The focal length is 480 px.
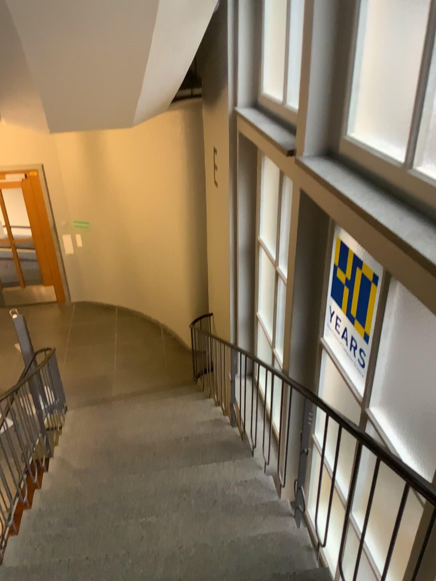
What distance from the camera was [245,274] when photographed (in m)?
4.86

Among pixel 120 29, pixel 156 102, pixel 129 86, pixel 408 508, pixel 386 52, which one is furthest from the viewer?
pixel 156 102

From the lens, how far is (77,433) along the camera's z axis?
14.5 ft

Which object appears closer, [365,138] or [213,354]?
[365,138]

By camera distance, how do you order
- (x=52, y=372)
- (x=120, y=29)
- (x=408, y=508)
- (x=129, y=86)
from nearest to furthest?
(x=408, y=508) → (x=120, y=29) → (x=129, y=86) → (x=52, y=372)

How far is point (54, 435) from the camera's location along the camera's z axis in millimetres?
4301

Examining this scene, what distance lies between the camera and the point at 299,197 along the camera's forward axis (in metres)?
2.80

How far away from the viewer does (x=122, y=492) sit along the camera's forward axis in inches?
123

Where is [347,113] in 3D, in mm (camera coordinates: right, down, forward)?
(662, -867, 2439)

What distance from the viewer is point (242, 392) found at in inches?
163

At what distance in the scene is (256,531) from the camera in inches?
103

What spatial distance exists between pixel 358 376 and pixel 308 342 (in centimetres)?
68

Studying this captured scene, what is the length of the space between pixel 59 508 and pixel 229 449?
137cm

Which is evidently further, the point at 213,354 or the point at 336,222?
the point at 213,354

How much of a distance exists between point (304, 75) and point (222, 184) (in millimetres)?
2196

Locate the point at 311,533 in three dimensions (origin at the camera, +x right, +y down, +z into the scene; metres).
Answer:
(0.49, 1.30, 2.50)

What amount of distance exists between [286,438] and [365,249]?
2021mm

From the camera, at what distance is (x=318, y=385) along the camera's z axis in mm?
3352

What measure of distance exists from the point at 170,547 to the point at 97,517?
0.58m

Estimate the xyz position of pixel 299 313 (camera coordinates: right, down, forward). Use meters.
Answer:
(0.53, 0.19, 3.09)

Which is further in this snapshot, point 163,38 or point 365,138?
point 163,38

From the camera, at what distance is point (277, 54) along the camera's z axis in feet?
11.3

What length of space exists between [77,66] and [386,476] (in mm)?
2999
